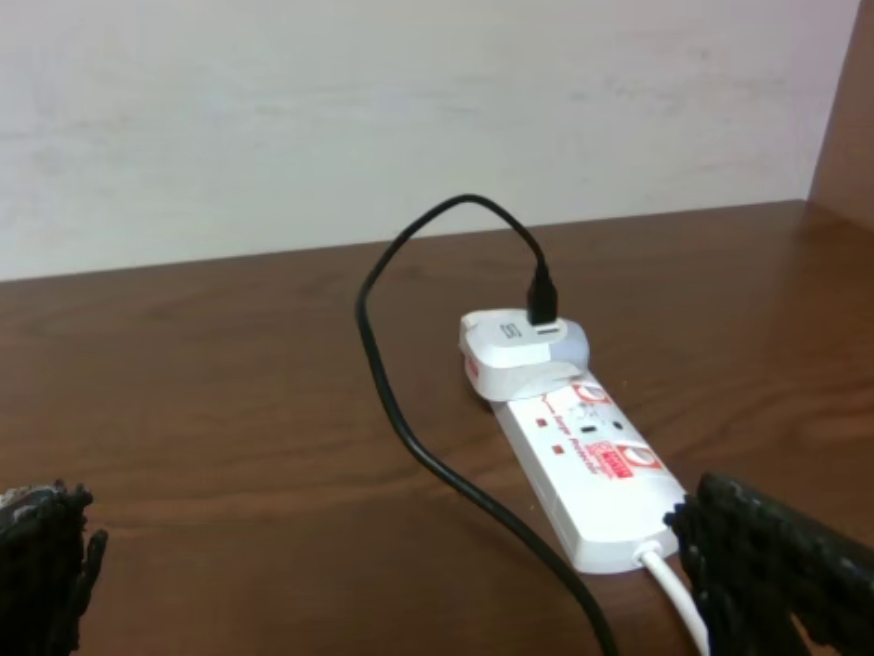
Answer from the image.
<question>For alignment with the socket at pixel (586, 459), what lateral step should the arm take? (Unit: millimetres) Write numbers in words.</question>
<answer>Right: one hundred twelve millimetres.</answer>
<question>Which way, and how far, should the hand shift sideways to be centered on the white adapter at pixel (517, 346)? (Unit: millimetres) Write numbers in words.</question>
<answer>Right: eighty-five millimetres.</answer>
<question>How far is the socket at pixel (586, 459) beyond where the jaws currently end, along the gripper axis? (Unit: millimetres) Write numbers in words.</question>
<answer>One hundred eighty-two millimetres.</answer>
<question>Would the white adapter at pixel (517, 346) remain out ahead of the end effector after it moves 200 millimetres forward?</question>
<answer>Yep.</answer>
